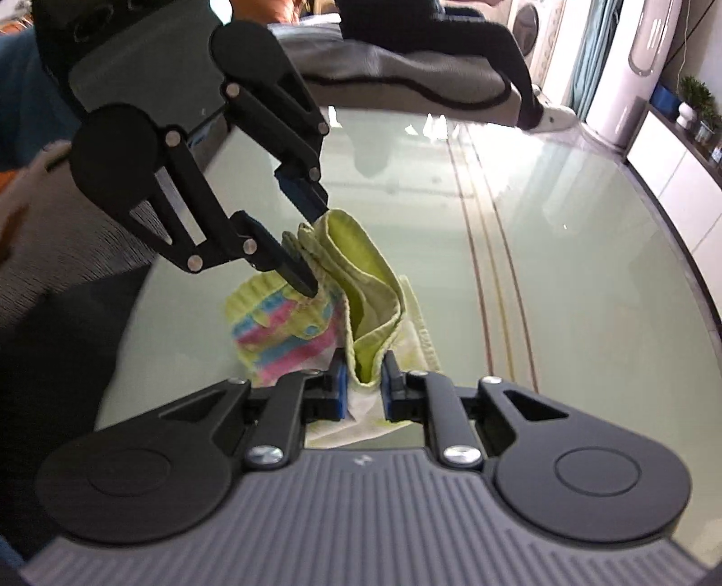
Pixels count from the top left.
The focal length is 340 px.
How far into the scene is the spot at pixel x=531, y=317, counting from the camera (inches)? around 10.1 inches
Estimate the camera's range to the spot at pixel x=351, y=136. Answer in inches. around 16.0 inches
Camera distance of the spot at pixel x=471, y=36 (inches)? around 32.2 inches
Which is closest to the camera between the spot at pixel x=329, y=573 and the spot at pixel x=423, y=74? the spot at pixel x=329, y=573
